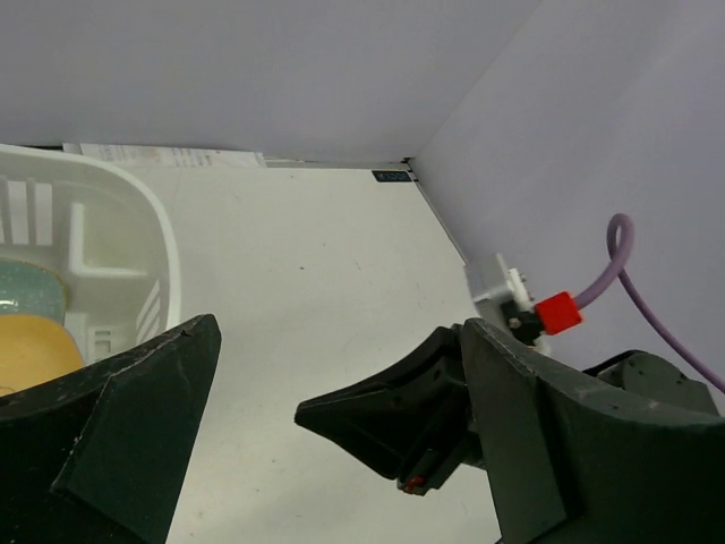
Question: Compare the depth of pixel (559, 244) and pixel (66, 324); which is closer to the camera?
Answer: pixel (66, 324)

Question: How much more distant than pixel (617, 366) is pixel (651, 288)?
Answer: approximately 49.5 cm

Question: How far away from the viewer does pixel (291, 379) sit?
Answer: approximately 60.7 cm

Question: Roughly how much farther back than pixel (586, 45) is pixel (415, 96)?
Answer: approximately 13.3 cm

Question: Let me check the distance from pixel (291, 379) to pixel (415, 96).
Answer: approximately 61.4 cm

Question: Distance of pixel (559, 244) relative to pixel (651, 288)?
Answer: approximately 17.4 cm

